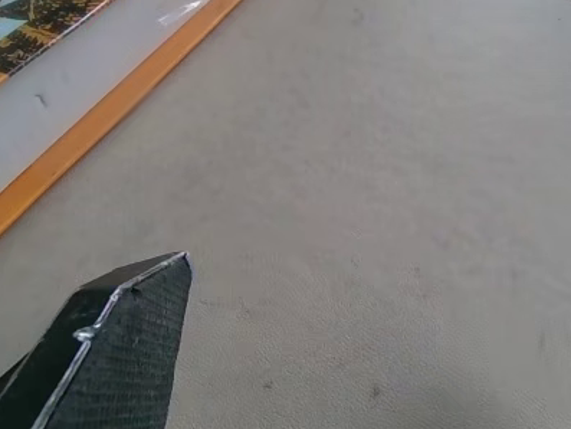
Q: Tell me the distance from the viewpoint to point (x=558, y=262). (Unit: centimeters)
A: Looks like 12.3 centimeters.
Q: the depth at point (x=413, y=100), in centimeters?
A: Estimated at 16.1 centimeters.
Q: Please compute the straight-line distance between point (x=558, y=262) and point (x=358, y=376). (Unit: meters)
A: Roughly 0.054 meters in a straight line.
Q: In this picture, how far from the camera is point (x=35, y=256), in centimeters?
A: 13.0 centimeters, roughly.
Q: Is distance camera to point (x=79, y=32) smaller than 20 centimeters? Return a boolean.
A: true
